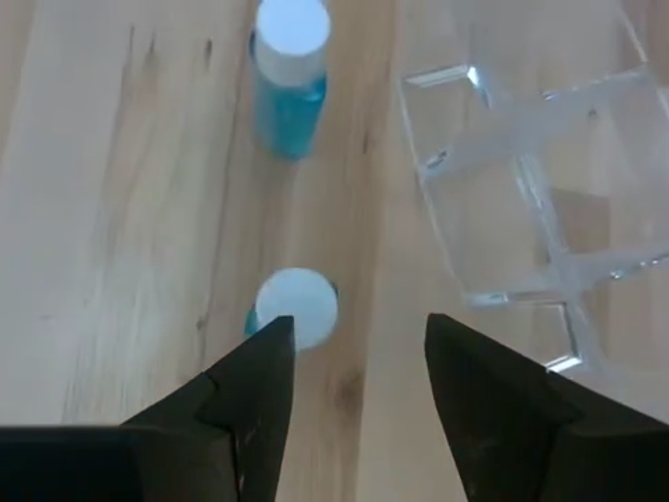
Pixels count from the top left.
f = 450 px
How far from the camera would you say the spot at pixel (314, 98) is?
Approximately 16.2 cm.
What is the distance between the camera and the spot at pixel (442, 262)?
Somewhere near 23.2 cm.
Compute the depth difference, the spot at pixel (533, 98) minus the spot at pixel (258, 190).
The gap is 3.8 cm.
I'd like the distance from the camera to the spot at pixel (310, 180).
It's about 22.5 cm away.
